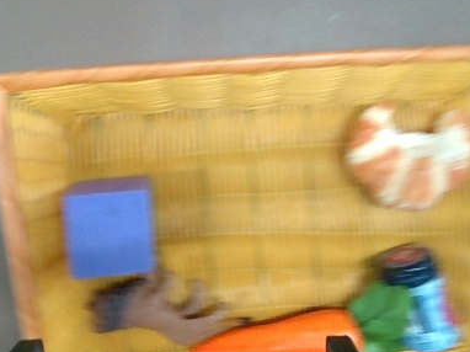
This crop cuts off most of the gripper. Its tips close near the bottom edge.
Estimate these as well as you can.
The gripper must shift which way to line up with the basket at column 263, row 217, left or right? right
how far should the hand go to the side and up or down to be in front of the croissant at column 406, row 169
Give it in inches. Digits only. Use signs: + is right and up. 6.1, 1.5
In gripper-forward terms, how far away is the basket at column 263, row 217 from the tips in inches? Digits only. 9.7
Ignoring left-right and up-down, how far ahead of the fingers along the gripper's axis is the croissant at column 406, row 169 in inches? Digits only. 8.0
